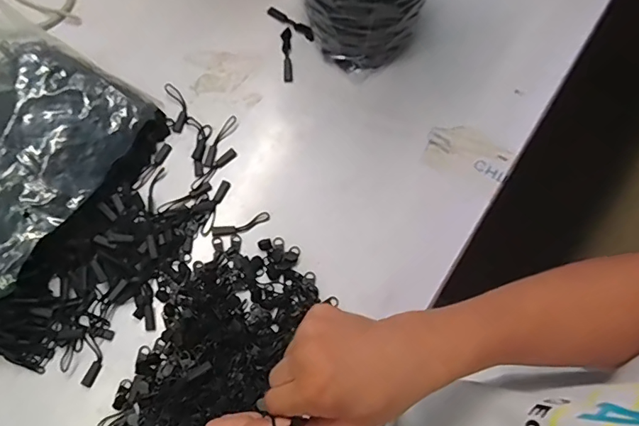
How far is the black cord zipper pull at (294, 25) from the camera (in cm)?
51.4
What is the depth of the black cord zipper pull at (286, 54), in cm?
50.5
